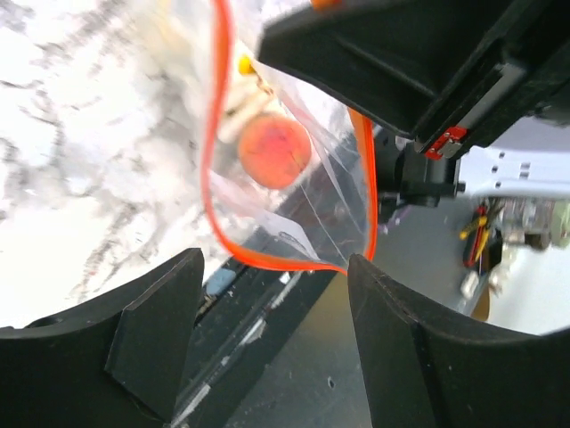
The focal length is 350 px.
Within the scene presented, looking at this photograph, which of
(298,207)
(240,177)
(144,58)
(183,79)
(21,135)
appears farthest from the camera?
(298,207)

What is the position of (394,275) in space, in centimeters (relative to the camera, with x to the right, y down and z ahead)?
(19.3, 10.4, 62.6)

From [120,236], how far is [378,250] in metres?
0.405

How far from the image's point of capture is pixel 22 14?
10.24 inches

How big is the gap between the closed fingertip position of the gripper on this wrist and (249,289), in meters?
0.285

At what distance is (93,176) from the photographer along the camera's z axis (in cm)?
30.1

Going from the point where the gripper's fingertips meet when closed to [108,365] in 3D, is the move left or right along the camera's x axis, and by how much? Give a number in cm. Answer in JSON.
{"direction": "left", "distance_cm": 3.1}

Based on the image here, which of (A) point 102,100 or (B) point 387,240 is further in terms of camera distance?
(B) point 387,240

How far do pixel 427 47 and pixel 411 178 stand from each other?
1.050 feet

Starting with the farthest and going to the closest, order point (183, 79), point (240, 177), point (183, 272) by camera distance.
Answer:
point (240, 177), point (183, 79), point (183, 272)

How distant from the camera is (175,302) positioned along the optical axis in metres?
0.112

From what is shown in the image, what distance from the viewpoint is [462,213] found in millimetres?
780

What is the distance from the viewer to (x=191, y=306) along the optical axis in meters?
0.131

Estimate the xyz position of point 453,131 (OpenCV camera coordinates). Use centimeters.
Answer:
(6.8, -3.5, 14.2)

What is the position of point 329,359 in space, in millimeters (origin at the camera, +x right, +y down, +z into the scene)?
(65, 217, 534)

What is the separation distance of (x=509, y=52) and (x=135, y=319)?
0.142 m

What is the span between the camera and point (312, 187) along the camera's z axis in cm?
46.6

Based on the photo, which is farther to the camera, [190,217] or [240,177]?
[240,177]

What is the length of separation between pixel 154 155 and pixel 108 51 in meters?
0.095

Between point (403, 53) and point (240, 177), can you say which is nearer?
point (403, 53)

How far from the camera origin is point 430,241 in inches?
27.45

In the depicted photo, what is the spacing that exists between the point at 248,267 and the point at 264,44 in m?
0.306

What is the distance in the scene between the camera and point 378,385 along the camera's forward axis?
97 millimetres

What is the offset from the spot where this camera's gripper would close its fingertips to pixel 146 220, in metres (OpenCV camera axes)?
(-0.129, -0.016, 0.186)

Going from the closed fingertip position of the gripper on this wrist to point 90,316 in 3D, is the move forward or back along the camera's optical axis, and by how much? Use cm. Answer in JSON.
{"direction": "back", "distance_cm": 7.2}

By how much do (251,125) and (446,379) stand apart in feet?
1.208

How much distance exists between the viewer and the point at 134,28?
1.019ft
